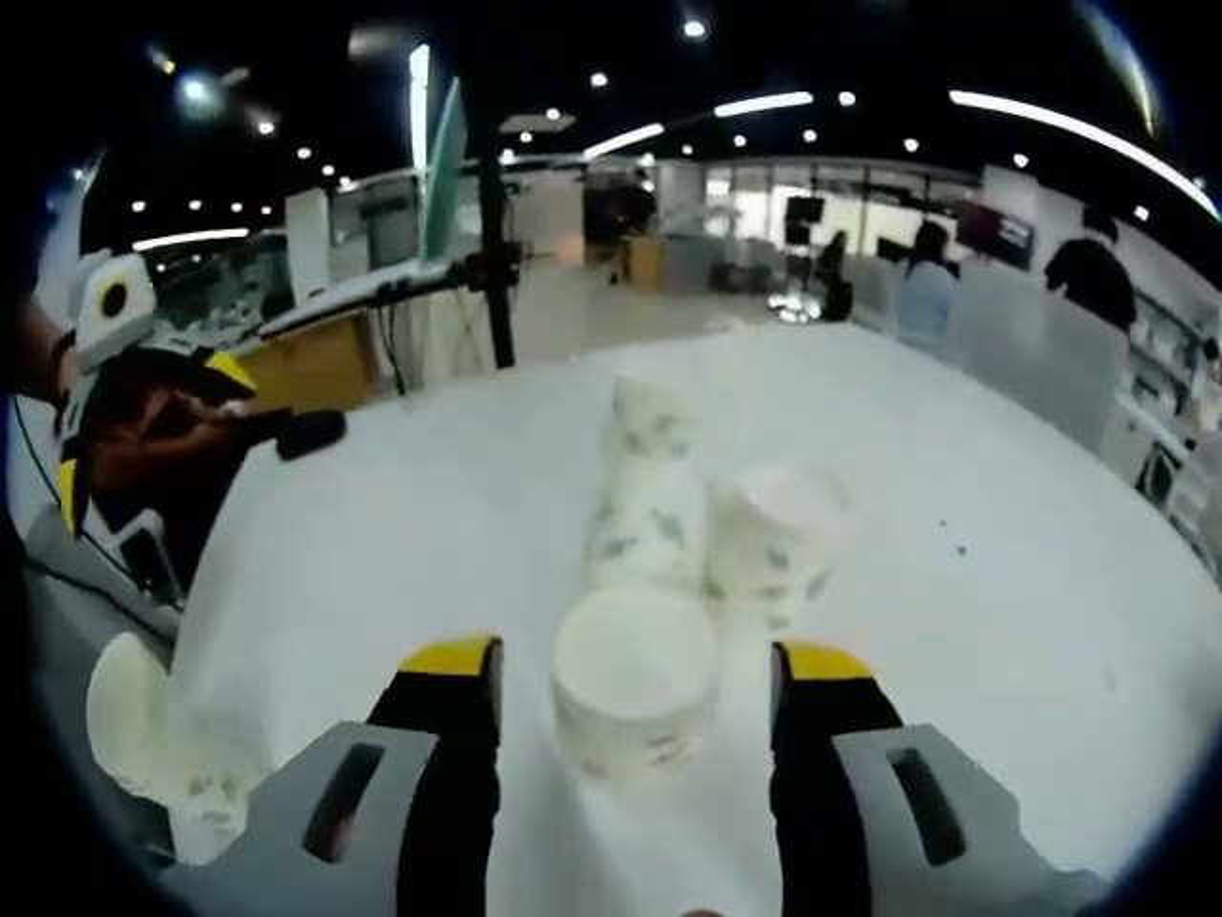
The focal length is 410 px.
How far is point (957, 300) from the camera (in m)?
0.60
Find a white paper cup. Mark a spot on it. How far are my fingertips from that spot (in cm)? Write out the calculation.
Where the fingertips would meet: at (664, 631), depth ≈ 12.8 cm
White paper cup: at (652, 511), depth ≈ 18.6 cm
Forward = object depth - fingertip depth = 18.6 - 12.8 = 5.8 cm
Right of the fingertips ≈ -0.2 cm
Down from the fingertips ≈ -3.5 cm
Straight-line distance = √(forward² + right² + down²) = √(5.8² + (-0.2)² + (-3.5)²) = 6.8 cm
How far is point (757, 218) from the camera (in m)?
4.07
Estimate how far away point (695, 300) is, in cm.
431.3
